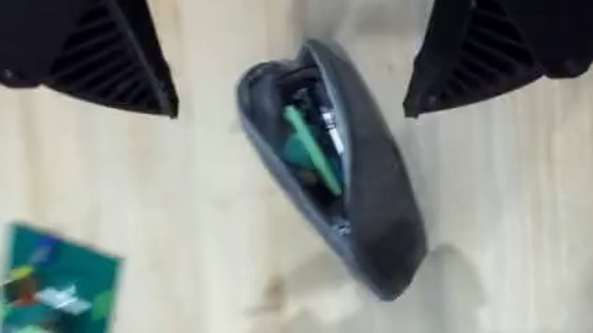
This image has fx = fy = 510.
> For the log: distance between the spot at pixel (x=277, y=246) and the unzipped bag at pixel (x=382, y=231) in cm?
Approximately 13.9 centimeters.
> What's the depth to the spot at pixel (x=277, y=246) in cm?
52.0 centimeters from the camera.
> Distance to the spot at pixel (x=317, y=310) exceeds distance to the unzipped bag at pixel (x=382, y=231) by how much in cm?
The spot at pixel (x=317, y=310) is 9.6 centimeters farther back.
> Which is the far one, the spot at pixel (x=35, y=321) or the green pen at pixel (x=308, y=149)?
The spot at pixel (x=35, y=321) lies farther out.
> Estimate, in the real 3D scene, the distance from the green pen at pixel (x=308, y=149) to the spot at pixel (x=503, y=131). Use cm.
Straight line: 17.1 centimeters.
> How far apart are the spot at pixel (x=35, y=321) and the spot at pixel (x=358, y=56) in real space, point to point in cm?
My estimate is 48.9 centimeters.
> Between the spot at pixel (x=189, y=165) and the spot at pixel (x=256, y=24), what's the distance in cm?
Looks like 16.4 centimeters.
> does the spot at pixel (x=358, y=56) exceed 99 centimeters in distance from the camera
no
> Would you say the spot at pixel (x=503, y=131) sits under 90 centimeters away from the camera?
yes
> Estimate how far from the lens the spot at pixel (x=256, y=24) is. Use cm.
Maybe 49.9 centimeters.
